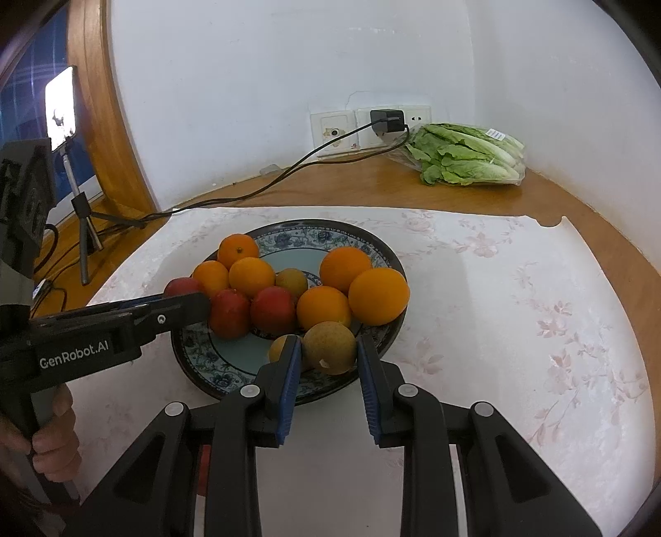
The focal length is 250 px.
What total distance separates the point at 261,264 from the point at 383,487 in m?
0.160

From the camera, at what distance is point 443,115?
0.462m

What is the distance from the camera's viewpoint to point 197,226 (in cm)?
31.7

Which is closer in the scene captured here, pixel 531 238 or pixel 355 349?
pixel 355 349

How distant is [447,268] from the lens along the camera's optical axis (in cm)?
19.6

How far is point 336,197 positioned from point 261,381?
286mm

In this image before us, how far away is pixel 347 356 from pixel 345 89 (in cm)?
48.2

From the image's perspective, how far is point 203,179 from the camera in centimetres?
41.7

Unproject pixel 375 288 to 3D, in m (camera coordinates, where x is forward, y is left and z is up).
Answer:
(0.137, -0.024, -0.006)

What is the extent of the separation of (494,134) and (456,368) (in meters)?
0.405

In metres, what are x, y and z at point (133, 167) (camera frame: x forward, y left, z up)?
(0.330, 0.361, 0.201)

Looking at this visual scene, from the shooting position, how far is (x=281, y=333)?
5.92 inches

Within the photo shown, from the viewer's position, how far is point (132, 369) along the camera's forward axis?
0.154 m

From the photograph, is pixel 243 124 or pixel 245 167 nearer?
pixel 243 124

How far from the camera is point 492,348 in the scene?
0.138 meters

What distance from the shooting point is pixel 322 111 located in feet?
1.337

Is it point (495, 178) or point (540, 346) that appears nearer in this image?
point (540, 346)

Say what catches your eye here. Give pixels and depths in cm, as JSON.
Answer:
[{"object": "blue-floral dark-rimmed ceramic plate", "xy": [331, 236], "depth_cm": 22.8}, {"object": "pale pink-flowered cloth", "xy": [517, 314], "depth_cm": 15.1}]
